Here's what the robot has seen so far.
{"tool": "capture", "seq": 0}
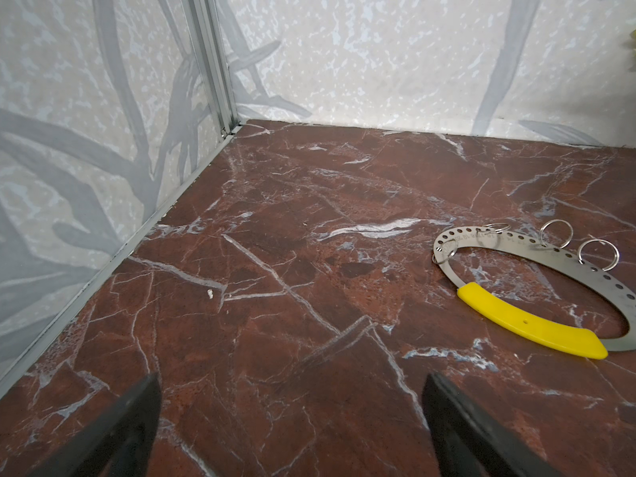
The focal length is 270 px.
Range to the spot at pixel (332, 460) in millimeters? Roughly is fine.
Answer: 145 millimeters
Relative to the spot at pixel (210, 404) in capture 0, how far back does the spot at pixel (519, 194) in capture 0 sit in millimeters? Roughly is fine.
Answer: 130 millimeters
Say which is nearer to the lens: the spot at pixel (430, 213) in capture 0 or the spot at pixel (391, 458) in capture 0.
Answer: the spot at pixel (391, 458) in capture 0
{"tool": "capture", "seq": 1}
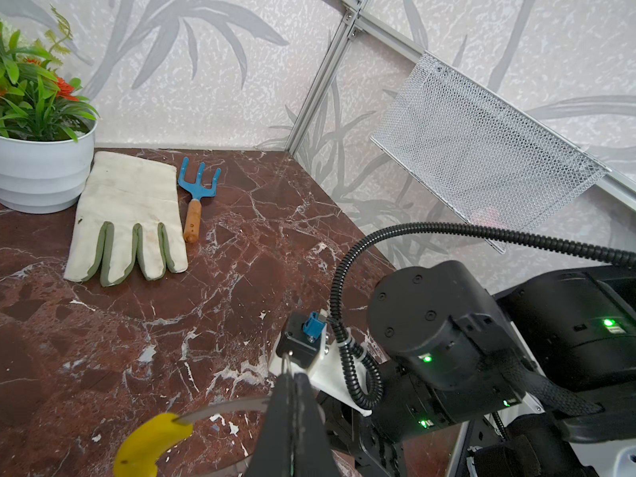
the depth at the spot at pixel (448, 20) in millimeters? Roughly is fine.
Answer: 599 millimeters
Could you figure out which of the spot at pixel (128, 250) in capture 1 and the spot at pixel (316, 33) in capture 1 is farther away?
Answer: the spot at pixel (316, 33) in capture 1
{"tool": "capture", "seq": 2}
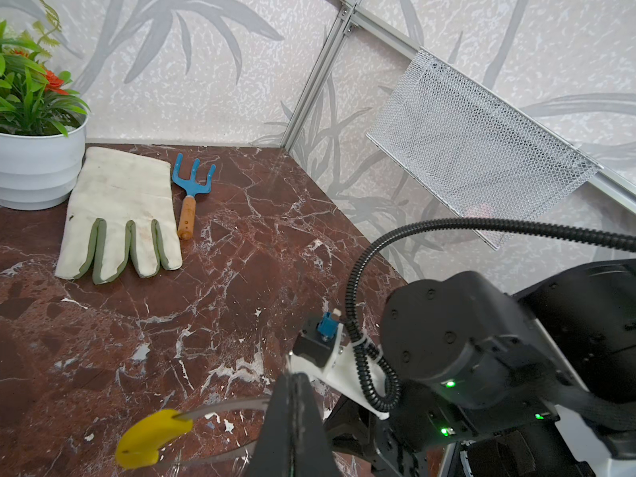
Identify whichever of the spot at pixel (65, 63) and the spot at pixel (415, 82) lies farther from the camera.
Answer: the spot at pixel (415, 82)
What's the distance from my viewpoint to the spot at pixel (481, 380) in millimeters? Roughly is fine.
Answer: 155 millimeters
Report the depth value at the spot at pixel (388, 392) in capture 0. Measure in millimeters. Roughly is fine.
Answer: 167 millimeters
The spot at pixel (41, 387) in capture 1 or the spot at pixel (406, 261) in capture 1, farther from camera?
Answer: the spot at pixel (406, 261) in capture 1
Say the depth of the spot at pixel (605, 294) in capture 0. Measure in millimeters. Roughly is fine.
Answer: 211 millimeters
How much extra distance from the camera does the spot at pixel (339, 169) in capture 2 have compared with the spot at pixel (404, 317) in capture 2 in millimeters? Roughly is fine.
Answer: 629 millimeters
